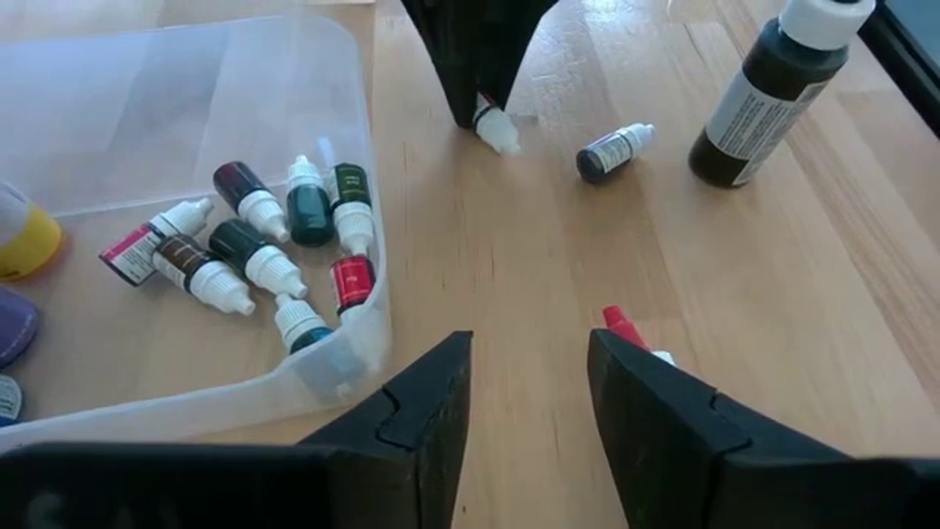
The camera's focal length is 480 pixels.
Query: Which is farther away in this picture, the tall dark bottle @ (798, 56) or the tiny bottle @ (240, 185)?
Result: the tiny bottle
